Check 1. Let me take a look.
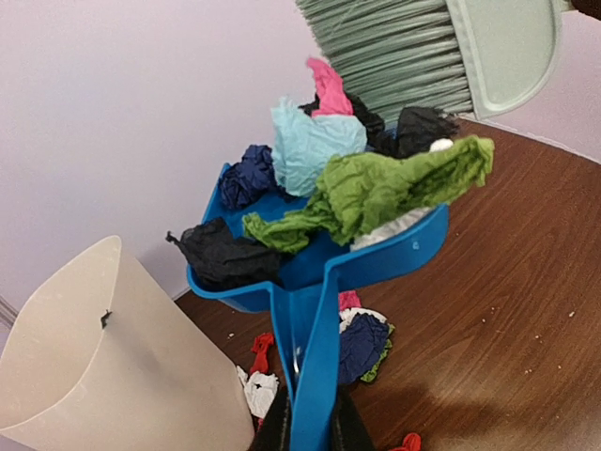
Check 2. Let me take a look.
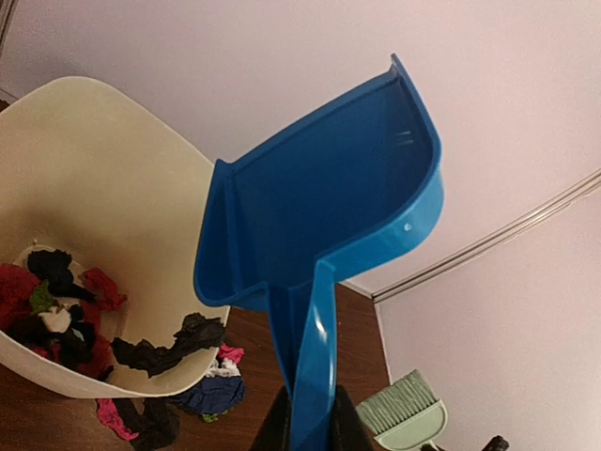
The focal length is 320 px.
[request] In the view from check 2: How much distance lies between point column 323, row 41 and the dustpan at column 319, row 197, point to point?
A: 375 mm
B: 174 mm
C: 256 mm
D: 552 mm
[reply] A: 375 mm
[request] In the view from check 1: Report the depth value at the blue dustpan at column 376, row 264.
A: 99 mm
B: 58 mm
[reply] A: 99 mm
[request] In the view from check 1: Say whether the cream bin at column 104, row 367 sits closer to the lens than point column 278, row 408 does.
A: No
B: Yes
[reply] A: No
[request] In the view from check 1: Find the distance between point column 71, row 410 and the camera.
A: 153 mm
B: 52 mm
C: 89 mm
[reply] A: 153 mm
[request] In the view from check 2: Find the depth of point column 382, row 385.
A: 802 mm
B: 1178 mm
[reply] A: 802 mm
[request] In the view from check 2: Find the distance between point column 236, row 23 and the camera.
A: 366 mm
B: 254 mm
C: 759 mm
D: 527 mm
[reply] A: 366 mm
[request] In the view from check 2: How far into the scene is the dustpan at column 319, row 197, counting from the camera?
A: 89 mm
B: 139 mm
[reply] B: 139 mm
